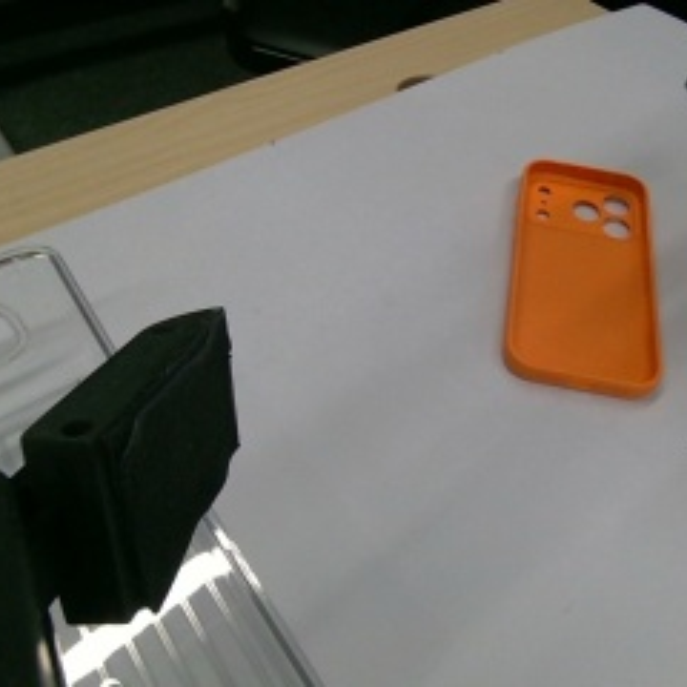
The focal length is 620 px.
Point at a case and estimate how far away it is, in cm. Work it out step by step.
Position in the image: (585, 281)
Edge pixels: (510, 279), (654, 279)
Size in the image = 654 − 510 = 144 px
Real size ≈ 8.1 cm
Depth = focal length × real size ÷ size in the image = 620 × 8.1 ÷ 144 = 34.9 cm
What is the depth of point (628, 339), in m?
0.313
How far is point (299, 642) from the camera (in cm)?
21.3
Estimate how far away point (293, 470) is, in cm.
25.1
